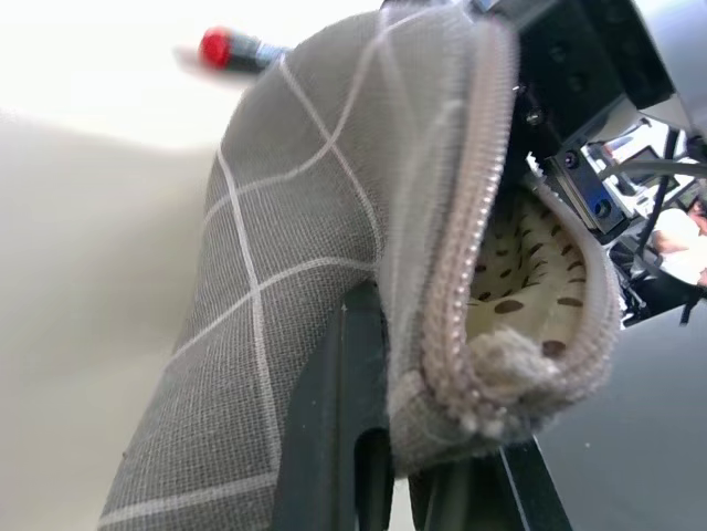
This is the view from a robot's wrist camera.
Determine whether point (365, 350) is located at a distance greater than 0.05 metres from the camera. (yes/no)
Yes.
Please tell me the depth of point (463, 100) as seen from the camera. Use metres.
0.065 metres.
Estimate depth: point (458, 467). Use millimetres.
61 millimetres.
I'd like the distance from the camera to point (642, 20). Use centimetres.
11.1 centimetres.
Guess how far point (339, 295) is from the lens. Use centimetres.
9.5 centimetres.
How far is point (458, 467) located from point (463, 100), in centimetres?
5.3 centimetres.
